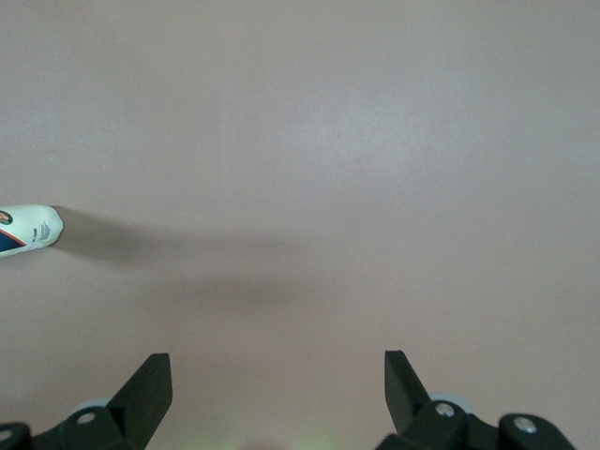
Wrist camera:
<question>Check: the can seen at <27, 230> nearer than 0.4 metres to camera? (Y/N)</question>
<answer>N</answer>
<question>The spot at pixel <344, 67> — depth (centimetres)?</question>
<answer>57.8 centimetres</answer>
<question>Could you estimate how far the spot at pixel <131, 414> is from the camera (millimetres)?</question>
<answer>116 millimetres</answer>
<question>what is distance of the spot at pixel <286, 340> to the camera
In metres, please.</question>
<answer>0.635 metres</answer>
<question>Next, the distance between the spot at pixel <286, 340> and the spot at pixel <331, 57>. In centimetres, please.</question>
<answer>47.9 centimetres</answer>
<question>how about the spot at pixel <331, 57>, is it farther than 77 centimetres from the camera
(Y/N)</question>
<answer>N</answer>
